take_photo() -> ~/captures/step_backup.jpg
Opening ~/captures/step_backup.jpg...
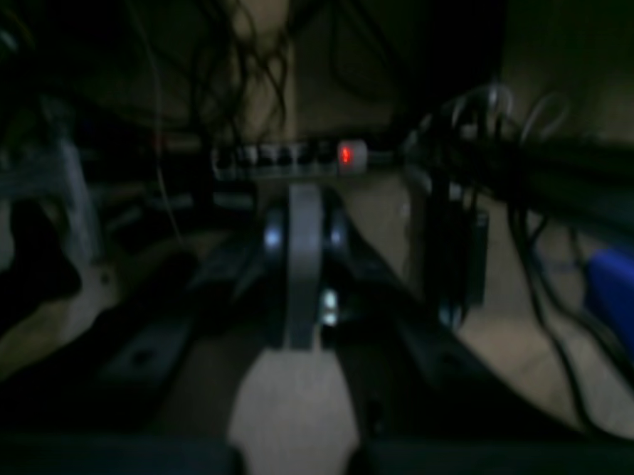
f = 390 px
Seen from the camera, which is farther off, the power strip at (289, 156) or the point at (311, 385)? When the power strip at (289, 156) and the point at (311, 385) are compared by camera distance, the farther is the point at (311, 385).
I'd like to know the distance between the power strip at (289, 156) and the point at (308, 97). In the real scene, the power strip at (289, 156) and the point at (308, 97) are separated by 13.1 cm, point to point.
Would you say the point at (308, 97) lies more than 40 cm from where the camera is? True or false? True.
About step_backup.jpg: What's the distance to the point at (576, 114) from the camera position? The camera is separated from the point at (576, 114) by 75.2 cm.
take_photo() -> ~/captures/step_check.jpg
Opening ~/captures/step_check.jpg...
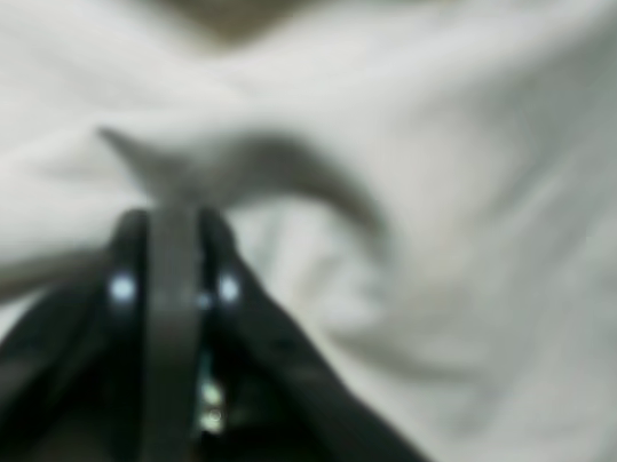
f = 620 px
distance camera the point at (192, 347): The point at (192, 347) appears at a camera distance of 9.1 cm.
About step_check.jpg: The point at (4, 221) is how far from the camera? The point at (4, 221) sits 9.7 cm from the camera.
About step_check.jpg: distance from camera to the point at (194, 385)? The camera depth at the point at (194, 385) is 9.3 cm.
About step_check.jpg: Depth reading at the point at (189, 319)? The point at (189, 319) appears at a camera distance of 9.1 cm.
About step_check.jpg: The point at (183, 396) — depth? Looking through the camera, the point at (183, 396) is about 9.2 cm away.
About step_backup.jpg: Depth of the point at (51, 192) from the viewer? Looking through the camera, the point at (51, 192) is about 77.5 cm away.
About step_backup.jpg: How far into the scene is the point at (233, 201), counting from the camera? The point at (233, 201) appears at a camera distance of 81.9 cm.
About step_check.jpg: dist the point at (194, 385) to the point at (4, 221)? As the crow flies, the point at (194, 385) to the point at (4, 221) is 4.3 cm.
